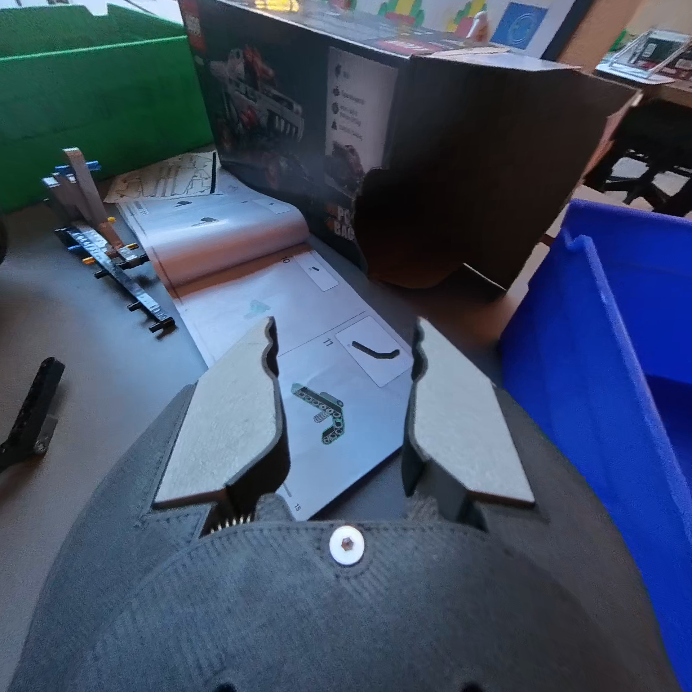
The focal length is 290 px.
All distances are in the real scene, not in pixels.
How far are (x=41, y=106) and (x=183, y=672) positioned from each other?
0.409m

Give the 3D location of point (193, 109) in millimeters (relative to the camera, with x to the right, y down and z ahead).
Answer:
(-184, -286, 350)

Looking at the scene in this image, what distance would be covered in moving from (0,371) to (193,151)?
333 mm

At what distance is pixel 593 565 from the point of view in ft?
0.168

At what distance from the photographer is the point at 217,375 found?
94 millimetres

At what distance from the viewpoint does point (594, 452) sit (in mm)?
101

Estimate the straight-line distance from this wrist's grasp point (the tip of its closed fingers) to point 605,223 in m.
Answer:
0.149

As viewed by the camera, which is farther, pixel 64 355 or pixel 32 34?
pixel 32 34

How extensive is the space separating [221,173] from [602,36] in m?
0.359

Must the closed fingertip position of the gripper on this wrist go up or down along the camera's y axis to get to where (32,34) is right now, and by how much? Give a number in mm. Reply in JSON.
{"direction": "up", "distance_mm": 361}

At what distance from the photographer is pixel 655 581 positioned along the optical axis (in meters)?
0.071

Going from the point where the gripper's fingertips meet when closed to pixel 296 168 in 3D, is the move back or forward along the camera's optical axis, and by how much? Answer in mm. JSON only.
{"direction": "forward", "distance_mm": 100}

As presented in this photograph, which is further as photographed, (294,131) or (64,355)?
(294,131)

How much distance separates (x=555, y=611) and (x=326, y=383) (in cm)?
15.8

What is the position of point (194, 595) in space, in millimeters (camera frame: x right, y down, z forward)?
(-23, 38, 44)

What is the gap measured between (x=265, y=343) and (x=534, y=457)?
0.295 ft

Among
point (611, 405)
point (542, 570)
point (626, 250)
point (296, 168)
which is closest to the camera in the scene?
point (542, 570)

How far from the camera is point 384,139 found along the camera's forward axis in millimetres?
177

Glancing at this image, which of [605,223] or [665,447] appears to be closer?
[665,447]

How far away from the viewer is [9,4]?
0.687 meters

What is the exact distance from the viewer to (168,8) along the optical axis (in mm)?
940

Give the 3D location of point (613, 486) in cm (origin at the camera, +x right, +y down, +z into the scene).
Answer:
(8.2, 4.3, 9.0)

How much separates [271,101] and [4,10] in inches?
15.17

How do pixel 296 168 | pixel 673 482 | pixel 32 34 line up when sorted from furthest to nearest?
1. pixel 32 34
2. pixel 296 168
3. pixel 673 482

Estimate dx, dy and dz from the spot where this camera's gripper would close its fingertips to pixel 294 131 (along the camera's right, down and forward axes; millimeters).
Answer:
(-40, -156, 78)

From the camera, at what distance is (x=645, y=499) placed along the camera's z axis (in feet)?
0.255

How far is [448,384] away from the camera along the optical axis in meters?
0.091
